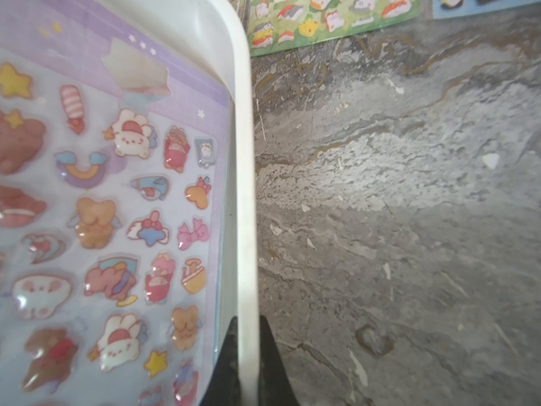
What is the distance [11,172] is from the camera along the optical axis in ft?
0.213

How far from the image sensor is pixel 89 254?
0.082 meters

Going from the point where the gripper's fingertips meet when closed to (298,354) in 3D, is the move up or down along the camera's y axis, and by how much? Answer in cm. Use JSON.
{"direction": "down", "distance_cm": 2.0}

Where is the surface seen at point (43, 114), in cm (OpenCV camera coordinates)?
(-7.6, -2.7, 6.9)

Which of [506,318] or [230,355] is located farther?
[506,318]

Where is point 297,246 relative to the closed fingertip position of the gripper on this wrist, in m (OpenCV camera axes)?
(0.022, -0.028, 0.027)

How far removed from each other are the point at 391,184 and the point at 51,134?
0.139 m

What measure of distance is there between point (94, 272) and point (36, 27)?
8.1 cm

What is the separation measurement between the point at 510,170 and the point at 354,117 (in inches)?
2.54

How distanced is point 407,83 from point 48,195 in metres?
0.160

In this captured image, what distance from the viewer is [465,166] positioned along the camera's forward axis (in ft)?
0.346

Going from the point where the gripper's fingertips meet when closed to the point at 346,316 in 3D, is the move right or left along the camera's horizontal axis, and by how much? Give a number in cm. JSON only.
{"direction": "right", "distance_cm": 4.3}

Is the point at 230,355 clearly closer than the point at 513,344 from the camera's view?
Yes

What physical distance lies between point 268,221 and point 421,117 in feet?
0.288

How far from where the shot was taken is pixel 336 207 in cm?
11.9

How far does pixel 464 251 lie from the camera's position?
10.1 cm

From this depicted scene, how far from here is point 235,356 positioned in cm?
7.2

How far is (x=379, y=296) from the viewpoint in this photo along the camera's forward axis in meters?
0.108

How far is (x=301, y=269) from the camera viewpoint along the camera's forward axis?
12.0 centimetres

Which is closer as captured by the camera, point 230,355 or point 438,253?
point 230,355

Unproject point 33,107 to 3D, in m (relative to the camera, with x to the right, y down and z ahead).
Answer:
(-0.078, -0.029, 0.067)

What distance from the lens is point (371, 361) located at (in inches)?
4.13

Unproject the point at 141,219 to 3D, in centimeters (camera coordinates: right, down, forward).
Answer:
(-5.8, 0.7, 9.6)

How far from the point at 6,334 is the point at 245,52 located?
0.114 m

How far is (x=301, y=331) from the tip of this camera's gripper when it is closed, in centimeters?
3.2
